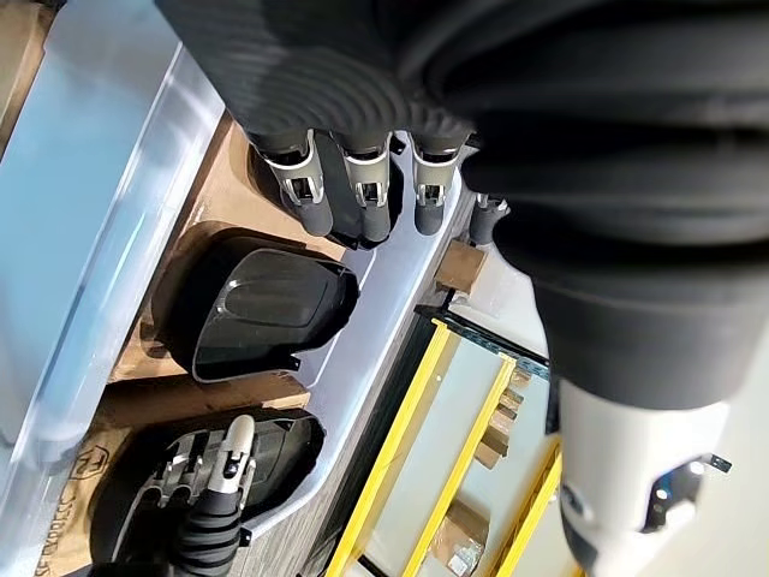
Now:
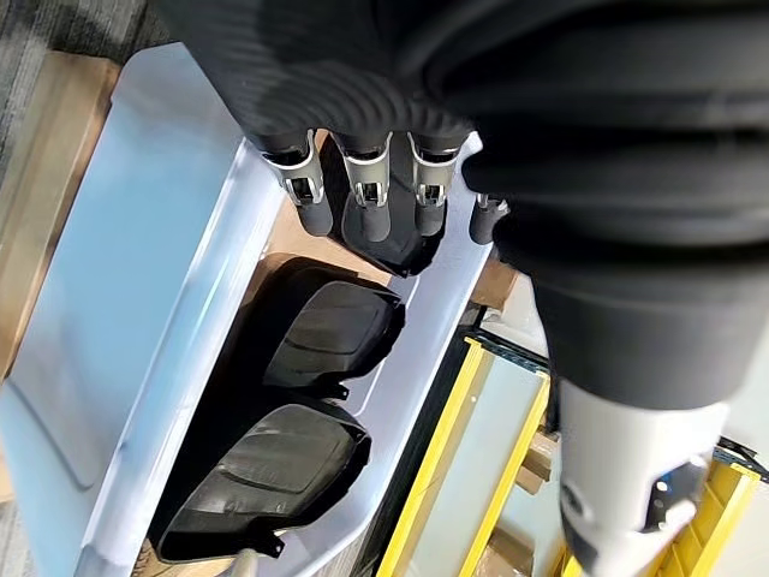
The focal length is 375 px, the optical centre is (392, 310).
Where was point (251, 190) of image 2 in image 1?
[168, 144]
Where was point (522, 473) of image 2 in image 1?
[480, 448]
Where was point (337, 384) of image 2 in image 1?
[288, 355]
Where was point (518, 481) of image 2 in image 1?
[477, 456]
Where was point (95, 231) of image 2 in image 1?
[25, 187]
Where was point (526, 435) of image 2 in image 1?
[486, 413]
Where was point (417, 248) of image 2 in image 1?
hidden
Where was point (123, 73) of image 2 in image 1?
[56, 20]
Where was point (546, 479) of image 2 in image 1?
[503, 454]
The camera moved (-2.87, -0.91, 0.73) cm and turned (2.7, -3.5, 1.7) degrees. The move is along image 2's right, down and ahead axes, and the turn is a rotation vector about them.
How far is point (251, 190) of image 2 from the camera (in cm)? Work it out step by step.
Match in image 1: (168, 144)
Lens distortion: small
Corrected for the turn = (168, 144) rotated by (-2.7, 3.5, -1.7) degrees = (198, 176)
Disparity in x = 198 - 251 = -53 px
Pixels from centre = 198 - 392 = -194 px
Depth = (focal length * move right - pixels from centre * move ahead) / disparity = (375 * (-2.87) - (-194) * 0.73) / (-53) = (-1076.25 - (-141.62)) / (-53) = -934.63 / (-53) = 17.6 cm
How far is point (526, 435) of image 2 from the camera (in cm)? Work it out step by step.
Match in image 1: (486, 413)
Lens distortion: small
Corrected for the turn = (486, 413) rotated by (-2.7, 3.5, -1.7) degrees = (516, 431)
Disparity in x = 516 - 526 = -10 px
Pixels from centre = 516 - 392 = 124 px
Depth = (focal length * move right - pixels from centre * move ahead) / disparity = (375 * (-2.87) - 124 * 0.73) / (-10) = (-1076.25 - 90.52) / (-10) = -1166.77 / (-10) = 116.7 cm
